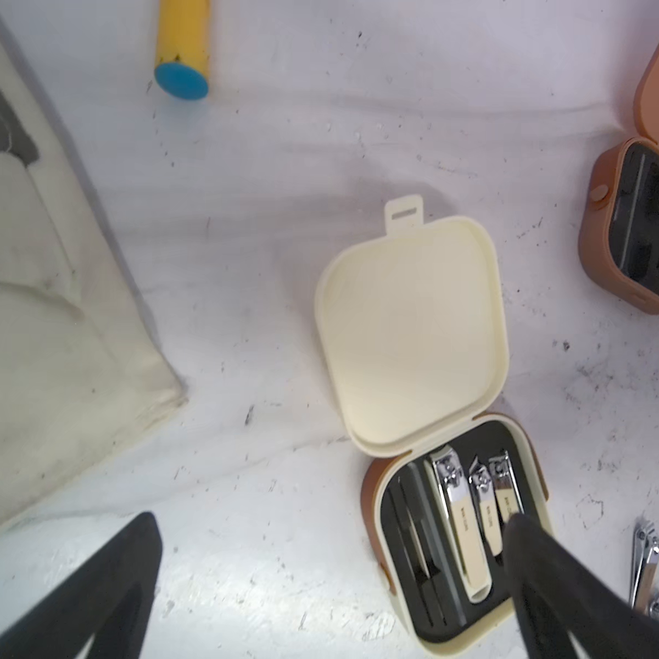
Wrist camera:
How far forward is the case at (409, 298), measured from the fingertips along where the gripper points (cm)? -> ~12.1 cm
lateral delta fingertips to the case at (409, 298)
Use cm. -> 3.8 cm right
